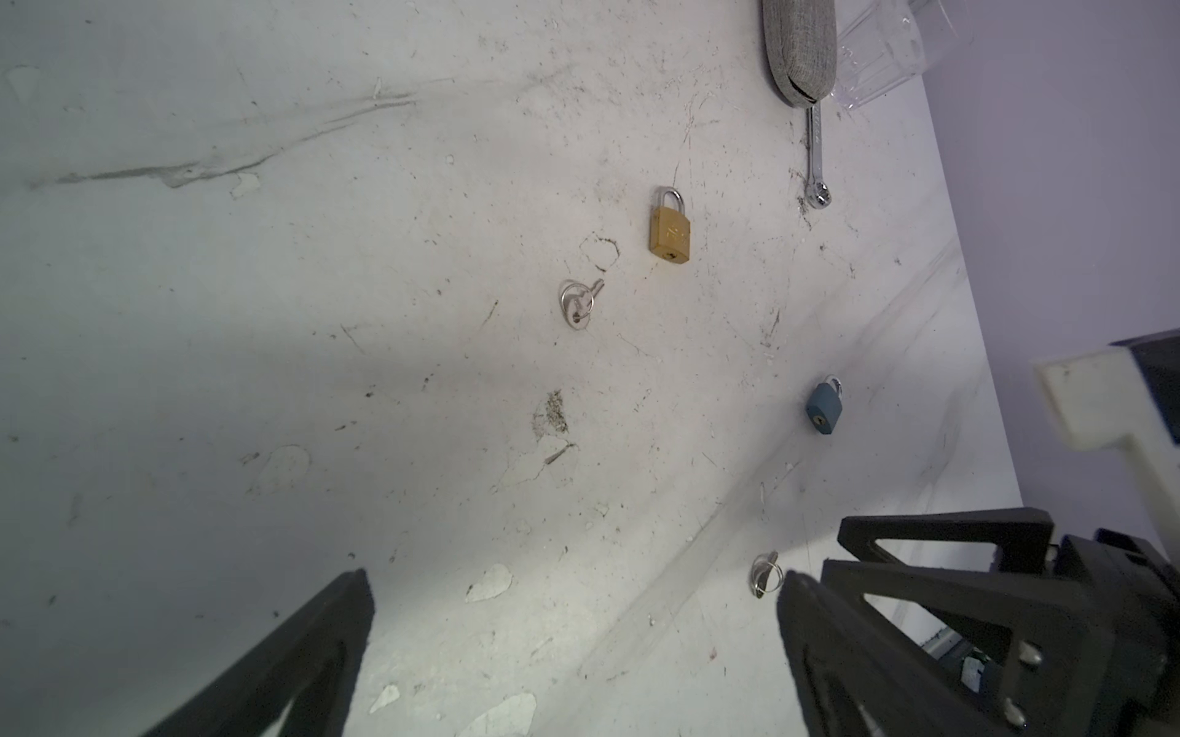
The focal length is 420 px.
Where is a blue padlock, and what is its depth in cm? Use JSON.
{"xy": [825, 408], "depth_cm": 28.6}
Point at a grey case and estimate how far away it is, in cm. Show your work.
Location: (805, 39)
Endpoints: (767, 54), (836, 54)
Apparent size = 836 - 767 = 69 px
Actual size ≈ 5.6 cm
Distance = focal length × actual size / apparent size = 420 × 5.6 / 69 = 34.1 cm
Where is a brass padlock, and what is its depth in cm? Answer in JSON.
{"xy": [670, 223], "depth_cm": 23.8}
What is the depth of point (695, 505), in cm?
22.4
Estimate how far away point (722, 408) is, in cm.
24.8
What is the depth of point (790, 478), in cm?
26.9
